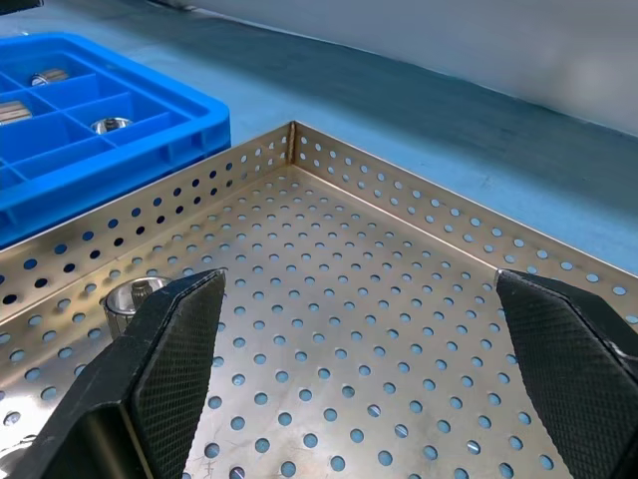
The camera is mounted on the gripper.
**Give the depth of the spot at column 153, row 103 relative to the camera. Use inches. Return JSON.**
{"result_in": 12.0}

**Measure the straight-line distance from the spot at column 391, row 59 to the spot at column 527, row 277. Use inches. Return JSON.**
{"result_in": 21.6}

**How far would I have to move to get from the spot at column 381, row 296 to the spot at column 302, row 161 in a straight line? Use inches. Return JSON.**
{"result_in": 5.7}

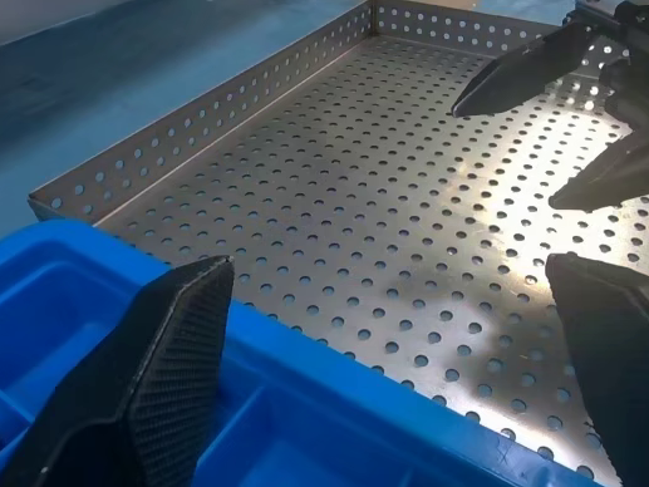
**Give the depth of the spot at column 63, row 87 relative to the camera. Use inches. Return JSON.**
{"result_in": 17.4}

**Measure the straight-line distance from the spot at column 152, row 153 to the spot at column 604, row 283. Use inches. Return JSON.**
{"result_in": 11.7}

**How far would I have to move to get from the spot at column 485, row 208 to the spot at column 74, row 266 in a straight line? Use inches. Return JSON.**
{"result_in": 8.9}

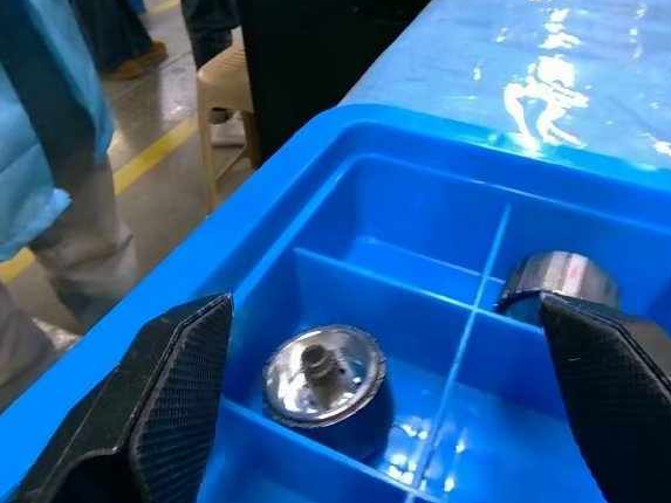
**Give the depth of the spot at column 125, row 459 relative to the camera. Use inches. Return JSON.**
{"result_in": 2.2}

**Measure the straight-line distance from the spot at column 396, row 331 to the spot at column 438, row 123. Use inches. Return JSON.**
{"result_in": 3.0}

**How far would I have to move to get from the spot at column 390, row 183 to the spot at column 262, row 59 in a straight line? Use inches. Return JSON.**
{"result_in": 30.3}

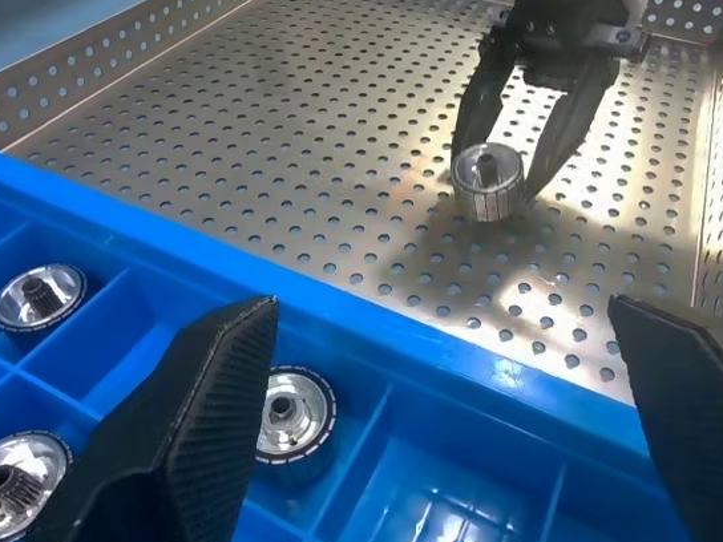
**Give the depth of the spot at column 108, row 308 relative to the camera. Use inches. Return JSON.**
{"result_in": 7.8}

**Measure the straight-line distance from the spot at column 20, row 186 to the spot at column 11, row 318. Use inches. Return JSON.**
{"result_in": 2.1}

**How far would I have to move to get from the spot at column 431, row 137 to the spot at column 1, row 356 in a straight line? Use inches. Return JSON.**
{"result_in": 9.8}

